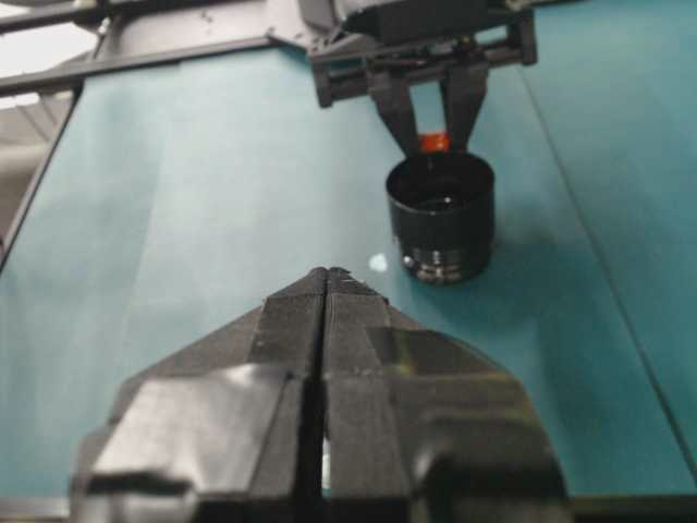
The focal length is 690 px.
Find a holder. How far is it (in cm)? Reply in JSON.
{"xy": [441, 218], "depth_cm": 42.1}
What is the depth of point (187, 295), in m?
0.505
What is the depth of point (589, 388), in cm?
40.2
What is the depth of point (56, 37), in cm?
92.3
